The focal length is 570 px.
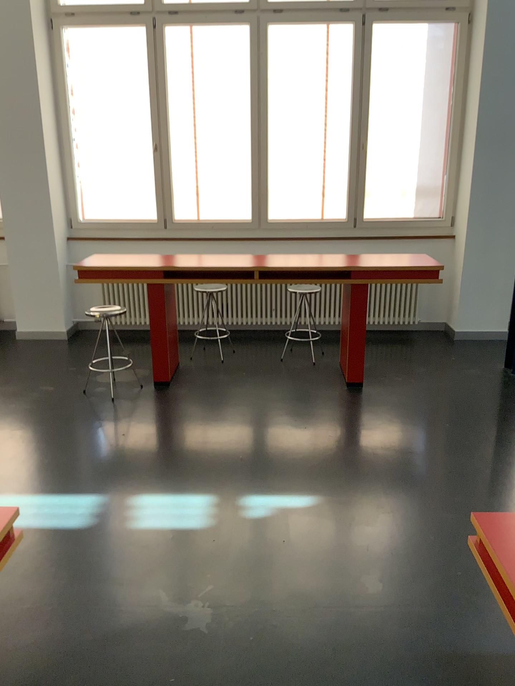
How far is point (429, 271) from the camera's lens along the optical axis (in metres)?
4.02

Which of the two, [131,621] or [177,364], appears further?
[177,364]

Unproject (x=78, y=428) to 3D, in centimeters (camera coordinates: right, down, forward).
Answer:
(-110, 57, 352)

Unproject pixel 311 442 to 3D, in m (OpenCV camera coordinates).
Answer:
(0.32, 0.62, 3.35)

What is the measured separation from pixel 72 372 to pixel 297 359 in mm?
1806

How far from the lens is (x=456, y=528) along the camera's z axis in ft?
8.34

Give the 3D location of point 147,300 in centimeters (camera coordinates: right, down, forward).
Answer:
(-77, -25, 407)

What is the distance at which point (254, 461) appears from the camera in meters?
3.14

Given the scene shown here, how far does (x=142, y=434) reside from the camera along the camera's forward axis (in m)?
3.44

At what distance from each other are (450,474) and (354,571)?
3.15ft

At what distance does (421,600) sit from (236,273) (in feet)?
8.00

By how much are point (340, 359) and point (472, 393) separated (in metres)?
0.95

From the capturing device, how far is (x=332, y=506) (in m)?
2.72

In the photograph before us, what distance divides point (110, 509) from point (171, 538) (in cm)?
39

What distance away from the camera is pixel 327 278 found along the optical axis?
3.98m

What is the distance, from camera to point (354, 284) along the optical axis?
3.99 meters

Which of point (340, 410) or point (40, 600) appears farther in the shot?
point (340, 410)

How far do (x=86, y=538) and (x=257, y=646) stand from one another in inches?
37.2

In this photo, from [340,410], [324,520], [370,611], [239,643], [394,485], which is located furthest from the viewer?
[340,410]

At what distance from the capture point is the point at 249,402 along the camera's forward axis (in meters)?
3.92

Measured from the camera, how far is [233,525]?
2.58 metres

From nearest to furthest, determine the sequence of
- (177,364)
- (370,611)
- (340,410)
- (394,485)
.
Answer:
(370,611), (394,485), (340,410), (177,364)

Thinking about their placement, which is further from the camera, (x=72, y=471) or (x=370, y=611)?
(x=72, y=471)
